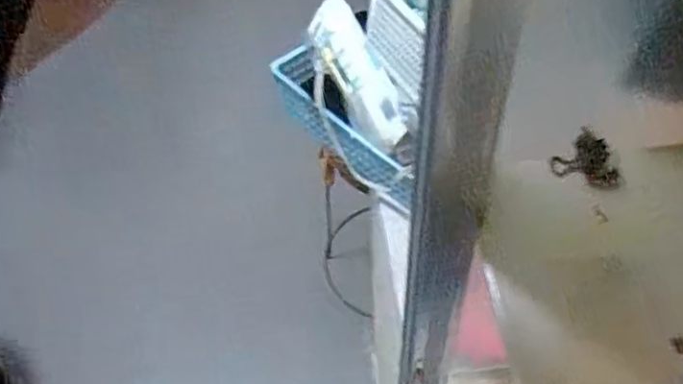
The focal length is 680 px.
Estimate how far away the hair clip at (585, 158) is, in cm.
43.9
